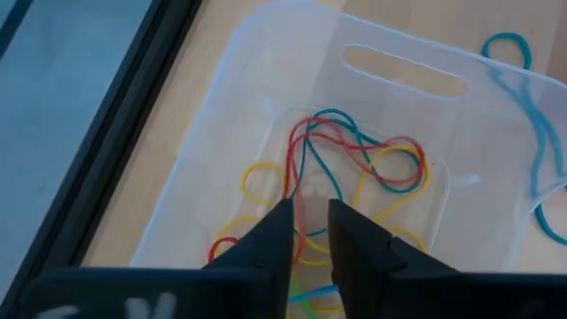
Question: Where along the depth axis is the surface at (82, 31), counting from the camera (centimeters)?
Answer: I'd estimate 20.9 centimeters.

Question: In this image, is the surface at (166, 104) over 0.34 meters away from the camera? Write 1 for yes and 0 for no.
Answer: 0

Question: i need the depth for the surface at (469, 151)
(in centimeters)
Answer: The camera is 17.5 centimeters from the surface at (469, 151).

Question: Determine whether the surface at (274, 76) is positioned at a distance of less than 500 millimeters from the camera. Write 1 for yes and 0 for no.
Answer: 1

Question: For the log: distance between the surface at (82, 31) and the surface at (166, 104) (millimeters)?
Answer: Approximately 90 millimeters.

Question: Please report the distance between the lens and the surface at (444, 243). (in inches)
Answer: Approximately 6.6 inches.

